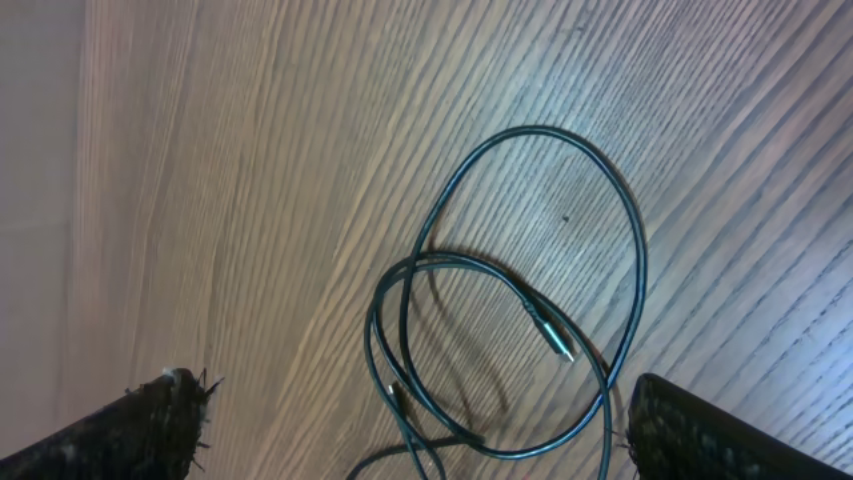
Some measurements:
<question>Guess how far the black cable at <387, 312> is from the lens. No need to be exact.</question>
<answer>0.31 m, roughly.</answer>
